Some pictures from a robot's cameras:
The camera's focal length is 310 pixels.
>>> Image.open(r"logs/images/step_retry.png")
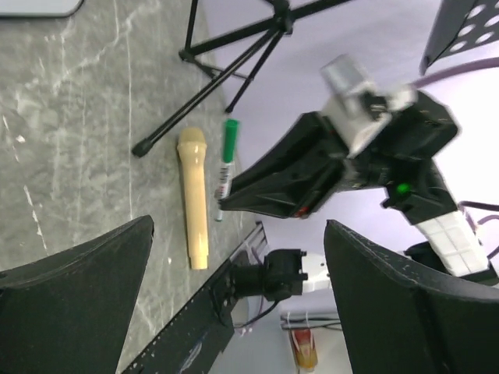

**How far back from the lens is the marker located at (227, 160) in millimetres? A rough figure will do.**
252 millimetres

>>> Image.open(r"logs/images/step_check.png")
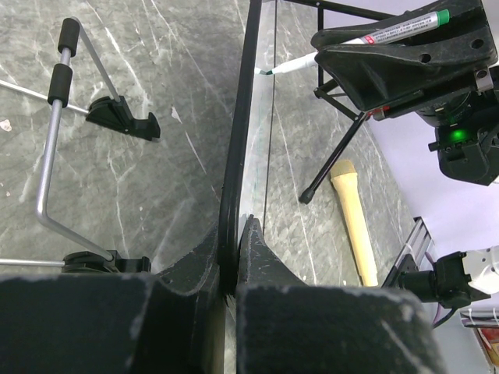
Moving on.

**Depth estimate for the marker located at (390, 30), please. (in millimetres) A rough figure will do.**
223 millimetres

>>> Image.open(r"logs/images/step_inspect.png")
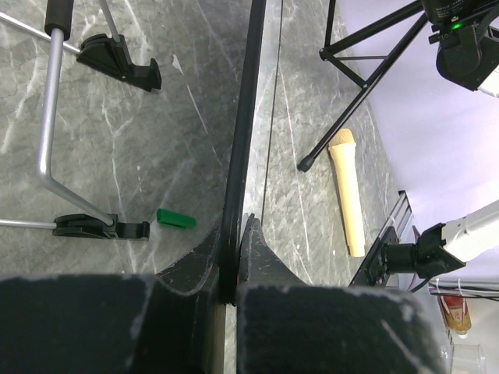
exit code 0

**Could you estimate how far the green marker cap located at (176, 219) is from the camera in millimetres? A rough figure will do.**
302 millimetres

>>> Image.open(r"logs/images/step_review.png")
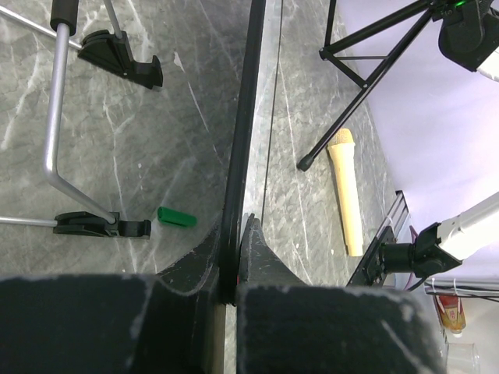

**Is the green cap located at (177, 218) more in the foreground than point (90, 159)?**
no

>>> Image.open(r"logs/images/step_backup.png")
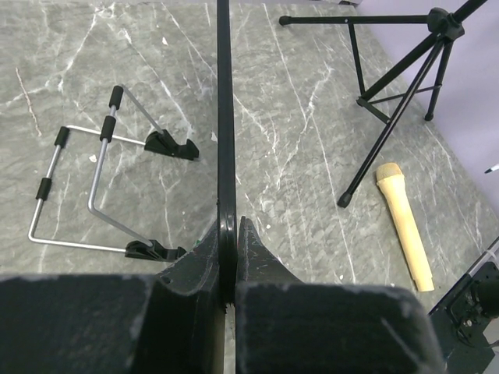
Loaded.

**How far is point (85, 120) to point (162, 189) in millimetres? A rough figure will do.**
138 millimetres

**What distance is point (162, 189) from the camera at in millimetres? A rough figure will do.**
415 millimetres

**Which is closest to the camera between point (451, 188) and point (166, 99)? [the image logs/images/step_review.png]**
point (166, 99)

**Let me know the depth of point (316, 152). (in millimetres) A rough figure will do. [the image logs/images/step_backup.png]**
561 millimetres

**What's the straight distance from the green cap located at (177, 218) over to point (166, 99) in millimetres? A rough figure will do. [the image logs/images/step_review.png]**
125 millimetres

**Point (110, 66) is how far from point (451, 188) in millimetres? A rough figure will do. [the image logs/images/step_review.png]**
869 millimetres

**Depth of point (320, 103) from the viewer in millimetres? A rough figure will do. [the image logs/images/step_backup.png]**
623 millimetres

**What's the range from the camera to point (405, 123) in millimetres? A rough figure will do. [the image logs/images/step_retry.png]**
297 millimetres

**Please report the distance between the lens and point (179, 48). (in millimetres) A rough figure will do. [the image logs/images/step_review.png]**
347 millimetres

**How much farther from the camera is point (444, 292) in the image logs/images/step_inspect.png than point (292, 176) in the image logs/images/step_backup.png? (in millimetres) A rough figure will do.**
346 millimetres

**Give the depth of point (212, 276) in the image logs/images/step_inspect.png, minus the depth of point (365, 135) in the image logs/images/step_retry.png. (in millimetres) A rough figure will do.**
-181 millimetres

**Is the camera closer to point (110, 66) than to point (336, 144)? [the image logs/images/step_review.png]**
yes

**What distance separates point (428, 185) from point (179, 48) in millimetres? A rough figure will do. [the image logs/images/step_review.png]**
775 millimetres

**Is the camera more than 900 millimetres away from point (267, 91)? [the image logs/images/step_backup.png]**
no

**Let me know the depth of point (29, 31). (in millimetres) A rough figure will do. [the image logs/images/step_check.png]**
298 millimetres

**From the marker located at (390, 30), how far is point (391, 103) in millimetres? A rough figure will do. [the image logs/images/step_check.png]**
61 millimetres

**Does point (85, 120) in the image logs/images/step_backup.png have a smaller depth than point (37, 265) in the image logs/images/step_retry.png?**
no

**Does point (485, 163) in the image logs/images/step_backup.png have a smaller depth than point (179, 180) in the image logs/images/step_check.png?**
no

